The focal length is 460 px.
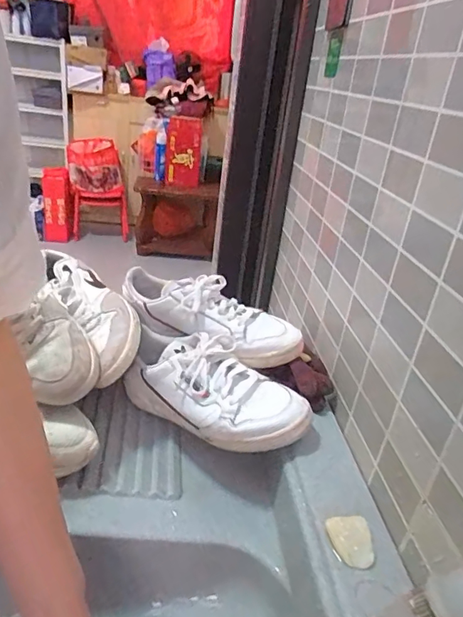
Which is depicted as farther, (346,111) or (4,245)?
(346,111)

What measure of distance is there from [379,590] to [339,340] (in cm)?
27.4

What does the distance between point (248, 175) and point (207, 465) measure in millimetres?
1013

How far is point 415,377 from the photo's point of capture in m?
0.401

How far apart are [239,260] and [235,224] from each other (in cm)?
11.3

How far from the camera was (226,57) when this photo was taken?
101.11 inches

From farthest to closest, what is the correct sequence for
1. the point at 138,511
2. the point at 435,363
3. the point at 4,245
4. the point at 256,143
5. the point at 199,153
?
the point at 199,153 → the point at 256,143 → the point at 138,511 → the point at 435,363 → the point at 4,245

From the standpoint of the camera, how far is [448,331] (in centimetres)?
35.9

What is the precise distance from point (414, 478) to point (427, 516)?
32 mm

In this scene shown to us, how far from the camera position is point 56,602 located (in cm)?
33.0

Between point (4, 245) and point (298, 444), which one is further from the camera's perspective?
point (298, 444)

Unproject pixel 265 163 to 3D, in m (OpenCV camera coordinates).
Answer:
(0.099, -0.427, 1.350)

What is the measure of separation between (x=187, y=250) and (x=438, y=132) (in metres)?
2.290

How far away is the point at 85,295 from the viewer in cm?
59.2

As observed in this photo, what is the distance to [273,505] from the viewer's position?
0.519m

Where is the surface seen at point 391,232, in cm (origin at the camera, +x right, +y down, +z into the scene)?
(15.6, -7.4, 44.8)

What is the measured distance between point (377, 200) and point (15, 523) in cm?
43.2

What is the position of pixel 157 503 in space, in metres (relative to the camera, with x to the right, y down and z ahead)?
(-0.082, 0.214, 0.504)

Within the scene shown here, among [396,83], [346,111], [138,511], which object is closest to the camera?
[396,83]

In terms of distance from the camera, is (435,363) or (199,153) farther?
(199,153)

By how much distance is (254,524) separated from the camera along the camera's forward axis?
502mm

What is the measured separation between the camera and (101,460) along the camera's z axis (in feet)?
1.730

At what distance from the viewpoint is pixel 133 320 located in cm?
57.5
